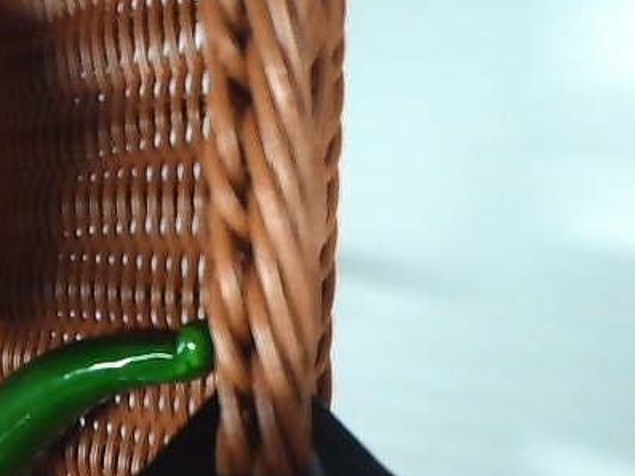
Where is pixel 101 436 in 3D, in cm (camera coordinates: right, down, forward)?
(-6.1, 5.7, 20.0)

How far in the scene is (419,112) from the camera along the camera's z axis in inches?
12.17

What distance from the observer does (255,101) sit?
102 mm

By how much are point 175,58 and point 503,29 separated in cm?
16.2

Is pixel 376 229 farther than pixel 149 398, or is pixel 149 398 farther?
pixel 376 229

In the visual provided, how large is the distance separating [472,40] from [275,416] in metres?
0.245

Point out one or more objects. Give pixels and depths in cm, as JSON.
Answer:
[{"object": "green cucumber", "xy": [24, 425], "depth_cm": 15.0}]

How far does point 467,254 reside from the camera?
283 millimetres

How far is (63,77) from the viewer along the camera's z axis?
0.215 m

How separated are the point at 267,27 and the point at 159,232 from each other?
10.4 cm

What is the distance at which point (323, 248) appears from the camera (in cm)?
11.2

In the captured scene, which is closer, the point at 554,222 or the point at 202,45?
the point at 202,45

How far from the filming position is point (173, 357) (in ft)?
0.464

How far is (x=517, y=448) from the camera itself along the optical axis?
257mm

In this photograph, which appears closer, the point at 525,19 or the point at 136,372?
the point at 136,372

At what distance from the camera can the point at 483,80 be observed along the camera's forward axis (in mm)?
301

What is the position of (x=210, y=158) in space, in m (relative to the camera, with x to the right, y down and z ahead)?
(-0.016, -0.012, 0.105)

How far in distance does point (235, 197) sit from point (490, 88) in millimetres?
219
